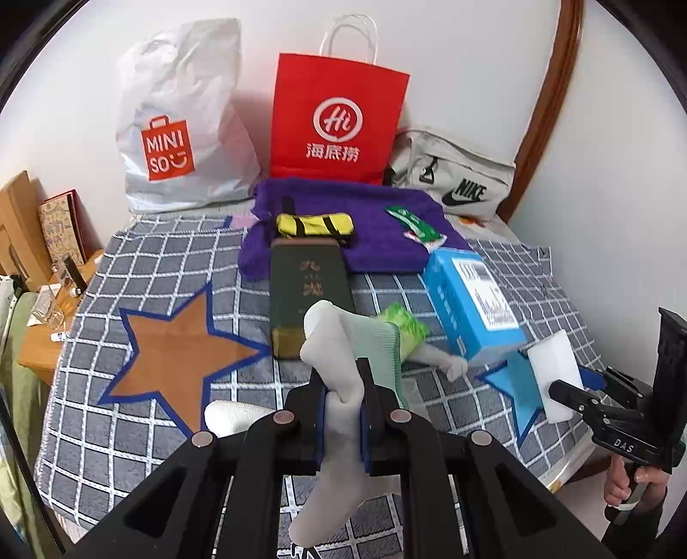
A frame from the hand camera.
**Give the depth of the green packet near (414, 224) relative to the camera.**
The green packet near (414, 224) has a depth from the camera of 0.456 m.

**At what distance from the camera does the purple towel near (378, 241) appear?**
Relative to the camera, the purple towel near (378, 241) sits at a depth of 0.415 m.

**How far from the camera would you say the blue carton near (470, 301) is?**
The estimated depth of the blue carton near (470, 301) from the camera is 0.285 m.

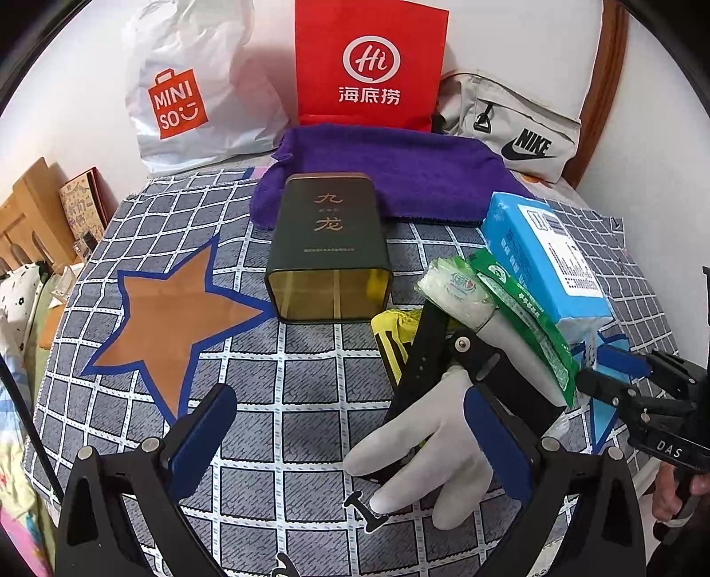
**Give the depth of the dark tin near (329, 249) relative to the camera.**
The dark tin near (329, 249) has a depth from the camera of 0.166 m.

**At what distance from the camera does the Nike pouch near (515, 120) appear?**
Relative to the camera, the Nike pouch near (515, 120) sits at a depth of 0.334 m.

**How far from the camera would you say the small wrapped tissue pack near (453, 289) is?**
The estimated depth of the small wrapped tissue pack near (453, 289) from the camera is 0.165 m.

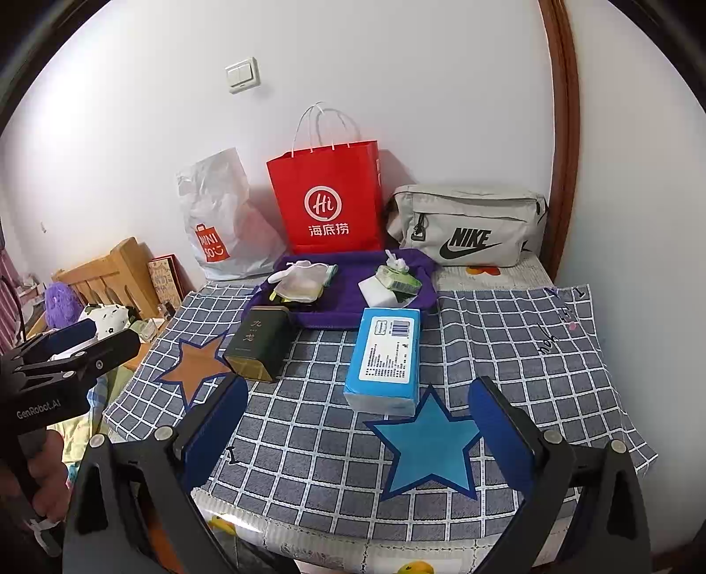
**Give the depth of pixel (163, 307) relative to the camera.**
Pixel (163, 307) has a depth from the camera of 0.822 m.

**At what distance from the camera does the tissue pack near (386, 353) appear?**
Relative to the camera, the tissue pack near (386, 353) sits at a depth of 0.359 m.

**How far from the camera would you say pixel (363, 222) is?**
The estimated depth of pixel (363, 222) from the camera is 0.587 m.

